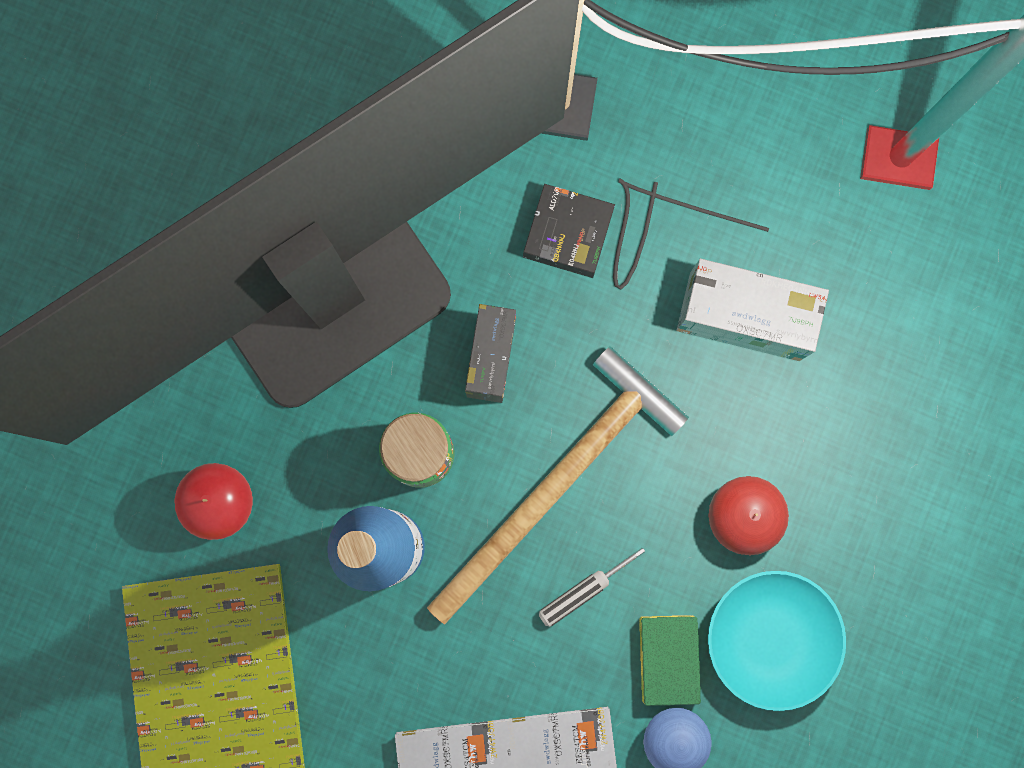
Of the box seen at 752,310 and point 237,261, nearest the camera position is point 237,261.
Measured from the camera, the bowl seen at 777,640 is 4.6 feet away.
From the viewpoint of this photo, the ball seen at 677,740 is 4.4 feet away.
